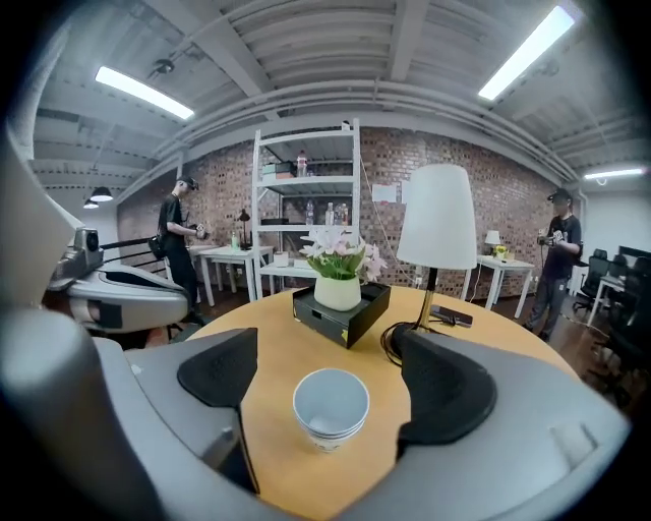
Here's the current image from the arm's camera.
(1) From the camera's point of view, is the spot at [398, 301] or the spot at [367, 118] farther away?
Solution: the spot at [367, 118]
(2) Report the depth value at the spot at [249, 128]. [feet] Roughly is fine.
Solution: 6 ft
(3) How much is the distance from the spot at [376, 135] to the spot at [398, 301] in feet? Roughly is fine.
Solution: 7 ft
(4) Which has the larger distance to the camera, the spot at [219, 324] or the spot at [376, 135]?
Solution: the spot at [376, 135]
